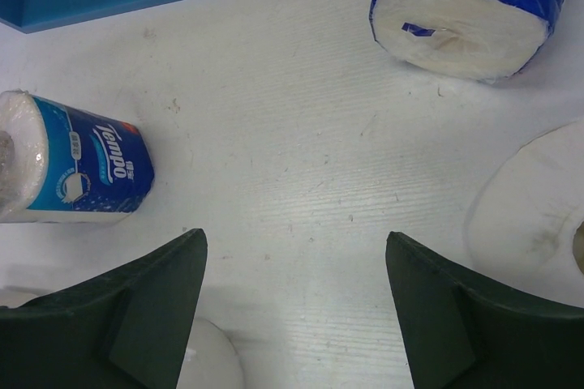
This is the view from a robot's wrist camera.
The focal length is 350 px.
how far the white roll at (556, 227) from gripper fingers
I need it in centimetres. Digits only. 10.9
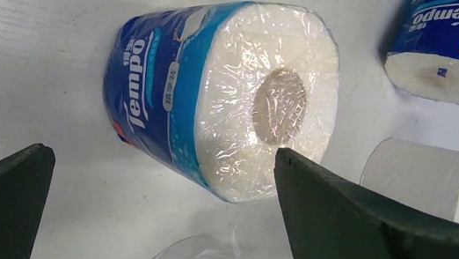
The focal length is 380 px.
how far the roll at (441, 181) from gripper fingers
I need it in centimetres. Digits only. 37.6
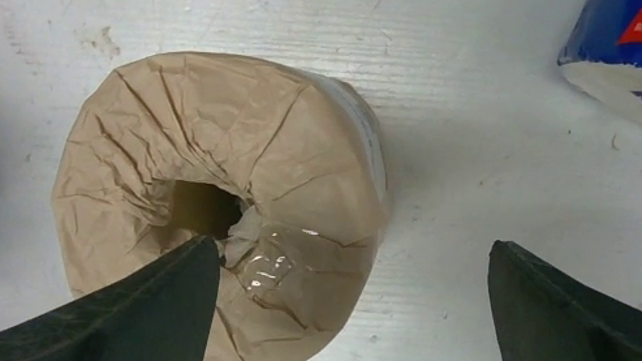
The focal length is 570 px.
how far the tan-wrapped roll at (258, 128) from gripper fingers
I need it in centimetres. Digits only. 4.7
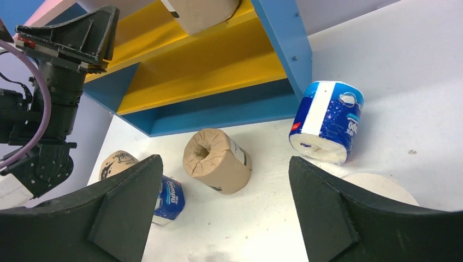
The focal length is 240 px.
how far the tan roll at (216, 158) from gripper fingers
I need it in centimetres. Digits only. 29.0
